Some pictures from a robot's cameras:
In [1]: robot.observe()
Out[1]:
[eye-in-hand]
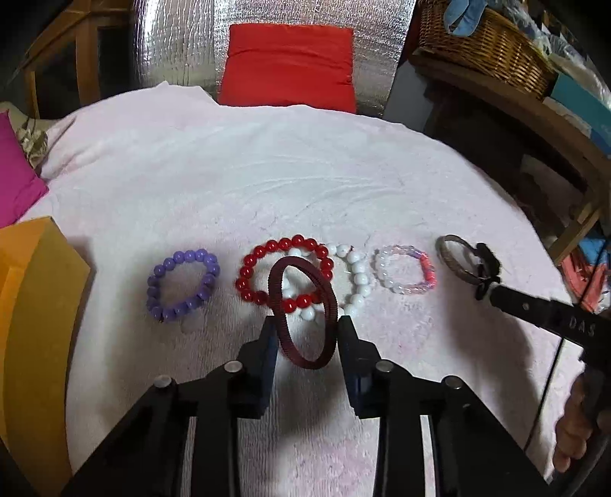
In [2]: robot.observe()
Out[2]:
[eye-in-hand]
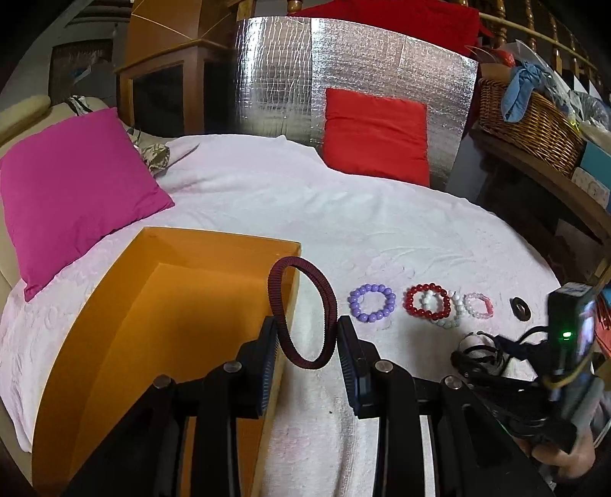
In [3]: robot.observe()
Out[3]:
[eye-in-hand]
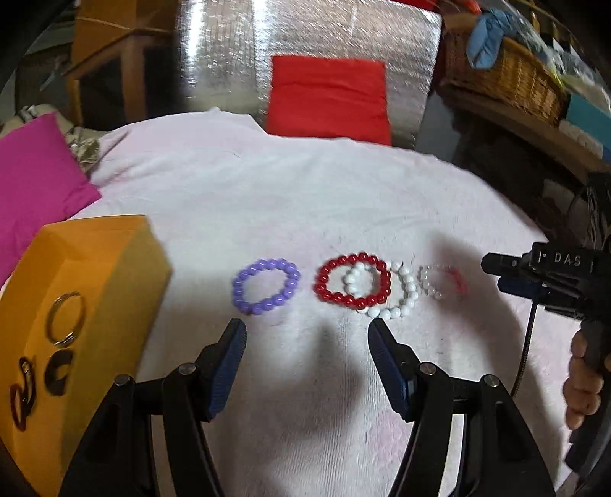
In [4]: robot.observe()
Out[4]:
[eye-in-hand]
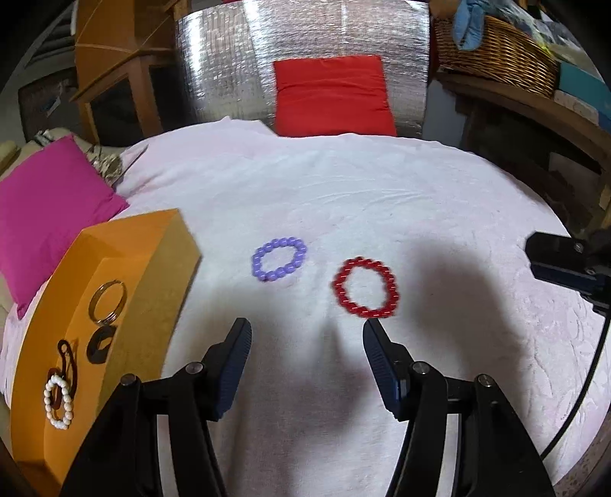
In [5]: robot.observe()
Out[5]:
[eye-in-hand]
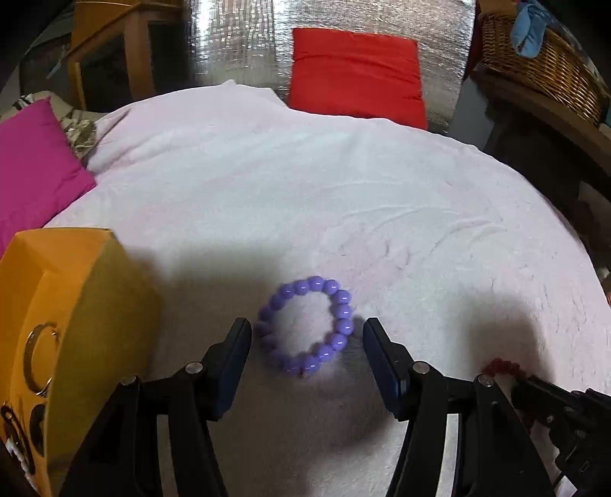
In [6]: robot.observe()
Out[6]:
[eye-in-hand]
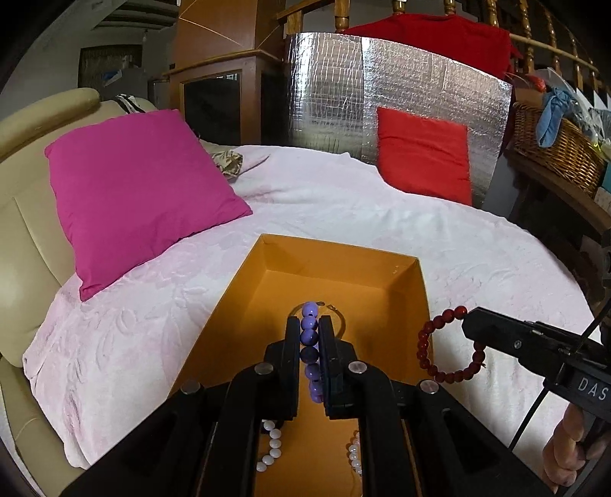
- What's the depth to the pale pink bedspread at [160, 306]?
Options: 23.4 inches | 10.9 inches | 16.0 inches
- 10.9 inches
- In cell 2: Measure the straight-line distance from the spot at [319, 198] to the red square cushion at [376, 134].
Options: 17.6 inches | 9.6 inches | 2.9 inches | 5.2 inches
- 17.6 inches
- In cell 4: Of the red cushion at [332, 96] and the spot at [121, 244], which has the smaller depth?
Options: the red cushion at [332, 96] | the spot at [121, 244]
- the spot at [121, 244]
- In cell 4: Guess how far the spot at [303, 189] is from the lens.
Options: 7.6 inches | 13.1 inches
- 13.1 inches
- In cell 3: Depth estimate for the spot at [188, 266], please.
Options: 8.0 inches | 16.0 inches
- 8.0 inches
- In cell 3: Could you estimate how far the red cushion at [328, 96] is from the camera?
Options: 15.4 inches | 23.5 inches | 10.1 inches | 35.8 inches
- 23.5 inches
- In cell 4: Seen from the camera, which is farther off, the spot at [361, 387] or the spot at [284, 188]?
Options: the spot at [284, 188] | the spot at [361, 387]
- the spot at [284, 188]
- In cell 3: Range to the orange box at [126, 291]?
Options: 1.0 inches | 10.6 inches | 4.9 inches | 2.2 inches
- 4.9 inches
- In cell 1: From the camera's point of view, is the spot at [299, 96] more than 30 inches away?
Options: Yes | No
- No
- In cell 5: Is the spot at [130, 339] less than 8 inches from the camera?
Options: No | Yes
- Yes
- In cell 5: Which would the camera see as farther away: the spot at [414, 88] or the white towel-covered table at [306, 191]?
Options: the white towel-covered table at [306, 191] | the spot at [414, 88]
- the spot at [414, 88]
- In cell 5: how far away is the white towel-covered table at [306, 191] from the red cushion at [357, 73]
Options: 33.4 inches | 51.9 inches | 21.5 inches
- 21.5 inches
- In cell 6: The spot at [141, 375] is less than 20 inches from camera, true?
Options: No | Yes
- Yes
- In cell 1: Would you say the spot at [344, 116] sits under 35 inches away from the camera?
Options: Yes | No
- Yes
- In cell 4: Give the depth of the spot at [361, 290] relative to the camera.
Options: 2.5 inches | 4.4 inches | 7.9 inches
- 7.9 inches
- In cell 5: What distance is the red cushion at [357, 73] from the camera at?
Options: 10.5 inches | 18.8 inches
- 18.8 inches
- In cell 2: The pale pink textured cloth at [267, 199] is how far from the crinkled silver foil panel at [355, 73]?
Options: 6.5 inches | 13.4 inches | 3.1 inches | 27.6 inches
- 27.6 inches
